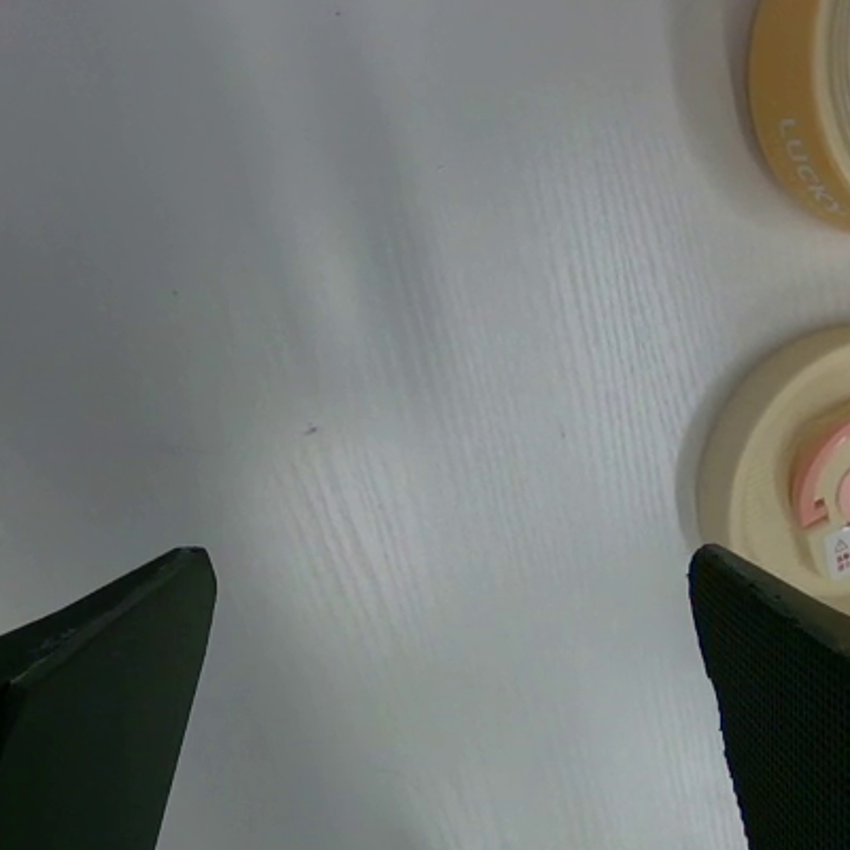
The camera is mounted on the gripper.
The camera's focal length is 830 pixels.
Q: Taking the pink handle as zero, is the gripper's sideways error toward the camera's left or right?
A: left
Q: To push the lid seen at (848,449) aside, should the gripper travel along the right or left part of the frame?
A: right
